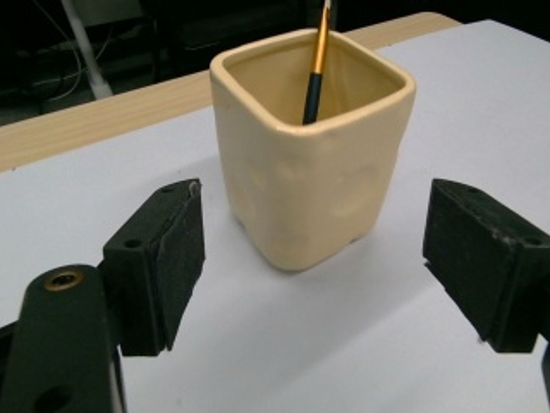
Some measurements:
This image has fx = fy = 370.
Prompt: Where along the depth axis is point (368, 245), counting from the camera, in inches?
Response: approx. 9.7 in

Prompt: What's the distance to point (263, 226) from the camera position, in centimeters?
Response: approx. 20.7 cm

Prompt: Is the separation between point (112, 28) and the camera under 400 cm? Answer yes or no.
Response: yes

